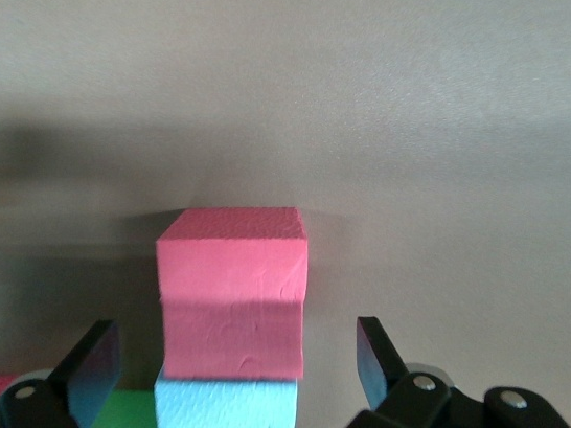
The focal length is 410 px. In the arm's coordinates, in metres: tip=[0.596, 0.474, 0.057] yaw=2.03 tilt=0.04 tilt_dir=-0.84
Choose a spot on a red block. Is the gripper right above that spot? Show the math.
Red block: at (231, 286)
Spot straight below the gripper: (238, 325)
Offset right in the image ≈ -0.001 m
Offset up in the image ≈ 0.020 m
Image right, in the arm's axes = (cos(yaw), sin(yaw)) = (cos(2.03), sin(2.03)) = (-0.443, 0.896)
Image up, in the arm's axes = (-sin(yaw), cos(yaw)) = (-0.896, -0.443)
Move = offset right · image right + offset up · image up = -0.001 · (-0.443, 0.896) + 0.020 · (-0.896, -0.443) = (-0.017, -0.010) m
New position = tip + move = (0.596, 0.474) + (-0.017, -0.010) = (0.579, 0.464) m
Length of the move = √((-0.017)² + (-0.010)²) = 0.01972 m
Lined up (within 0.02 m)? 0.01972 < 0.02, so yes
